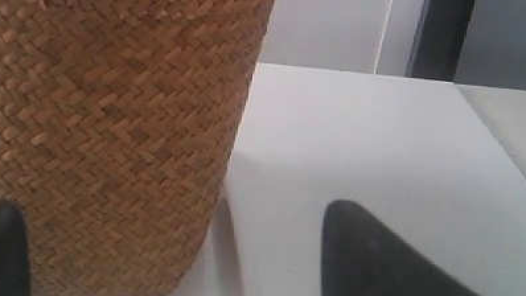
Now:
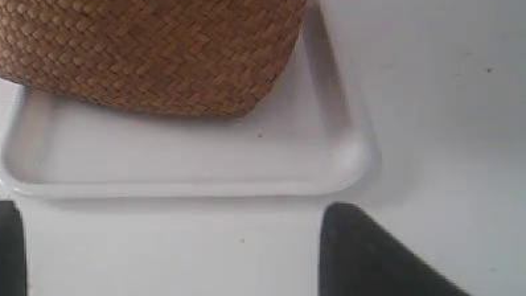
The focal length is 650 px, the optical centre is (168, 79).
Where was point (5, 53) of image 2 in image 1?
out of view
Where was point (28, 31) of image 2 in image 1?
out of view
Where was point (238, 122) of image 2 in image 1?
out of view
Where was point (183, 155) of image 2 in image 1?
out of view
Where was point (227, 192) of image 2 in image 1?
out of view
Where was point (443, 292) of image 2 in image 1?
on the gripper
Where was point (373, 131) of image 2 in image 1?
out of view
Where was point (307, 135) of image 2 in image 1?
out of view
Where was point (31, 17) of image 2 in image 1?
out of view
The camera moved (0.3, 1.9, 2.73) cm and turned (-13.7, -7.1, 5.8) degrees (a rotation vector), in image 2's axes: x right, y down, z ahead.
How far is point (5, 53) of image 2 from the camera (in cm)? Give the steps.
Match in image 1: out of view, so can't triangulate
Depth ≈ 35.7 cm
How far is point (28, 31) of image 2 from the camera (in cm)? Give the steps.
Match in image 1: out of view, so can't triangulate
Depth ≈ 33.6 cm
